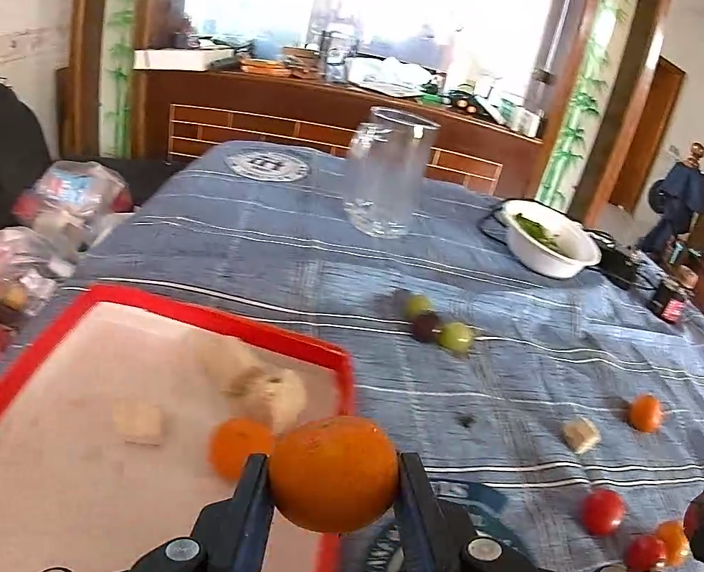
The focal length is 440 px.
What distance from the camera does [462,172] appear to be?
124.3cm

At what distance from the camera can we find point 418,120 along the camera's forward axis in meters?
0.505

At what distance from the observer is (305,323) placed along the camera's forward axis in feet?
1.188

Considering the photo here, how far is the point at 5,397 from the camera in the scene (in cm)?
19.3

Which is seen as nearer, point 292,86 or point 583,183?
point 292,86

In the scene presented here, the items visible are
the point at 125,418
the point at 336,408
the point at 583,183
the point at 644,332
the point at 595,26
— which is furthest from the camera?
the point at 583,183

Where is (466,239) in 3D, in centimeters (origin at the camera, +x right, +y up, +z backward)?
(15.8, 6.7, -59.9)

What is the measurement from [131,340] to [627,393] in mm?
455

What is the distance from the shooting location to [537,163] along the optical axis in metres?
1.230

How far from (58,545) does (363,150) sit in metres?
0.437

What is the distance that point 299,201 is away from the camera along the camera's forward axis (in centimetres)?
56.9

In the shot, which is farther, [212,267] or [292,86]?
[292,86]

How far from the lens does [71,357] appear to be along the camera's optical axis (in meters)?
0.250

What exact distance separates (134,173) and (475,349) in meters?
1.067

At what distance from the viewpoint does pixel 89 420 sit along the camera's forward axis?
0.720 ft

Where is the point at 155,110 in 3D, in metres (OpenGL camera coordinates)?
(-0.582, 0.553, -1.177)

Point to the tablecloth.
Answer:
(498,284)

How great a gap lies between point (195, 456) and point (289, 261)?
0.715 feet
